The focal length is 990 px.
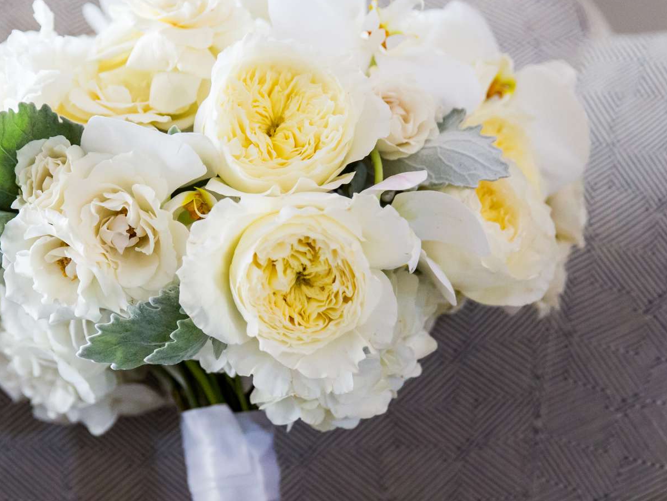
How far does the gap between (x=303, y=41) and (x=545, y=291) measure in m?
0.22

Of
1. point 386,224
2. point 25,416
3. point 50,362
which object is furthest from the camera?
point 25,416

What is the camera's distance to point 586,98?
887mm

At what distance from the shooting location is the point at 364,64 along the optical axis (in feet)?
1.92

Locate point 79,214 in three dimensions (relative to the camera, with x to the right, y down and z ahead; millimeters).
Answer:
(-131, -19, 505)

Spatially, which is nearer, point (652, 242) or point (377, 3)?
point (377, 3)

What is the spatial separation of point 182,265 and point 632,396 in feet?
1.49

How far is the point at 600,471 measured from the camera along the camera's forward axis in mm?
818

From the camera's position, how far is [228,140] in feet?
1.71

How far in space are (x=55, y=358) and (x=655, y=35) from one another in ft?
1.92

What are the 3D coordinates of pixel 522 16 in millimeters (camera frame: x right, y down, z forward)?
(168, -209, 922)

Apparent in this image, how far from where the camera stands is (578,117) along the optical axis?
67 cm

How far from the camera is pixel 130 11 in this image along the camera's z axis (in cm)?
60

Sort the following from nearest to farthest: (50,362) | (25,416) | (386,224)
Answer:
(386,224) → (50,362) → (25,416)

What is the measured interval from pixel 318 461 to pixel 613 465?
0.78ft

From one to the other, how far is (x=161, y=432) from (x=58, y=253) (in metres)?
0.34

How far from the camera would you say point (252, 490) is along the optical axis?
655 mm

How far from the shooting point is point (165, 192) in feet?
1.71

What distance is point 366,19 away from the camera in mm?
605

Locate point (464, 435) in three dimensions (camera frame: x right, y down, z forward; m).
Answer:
(0.11, 0.16, 0.85)

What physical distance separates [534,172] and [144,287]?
0.25 m

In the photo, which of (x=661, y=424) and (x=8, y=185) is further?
(x=661, y=424)

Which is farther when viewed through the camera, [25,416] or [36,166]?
[25,416]
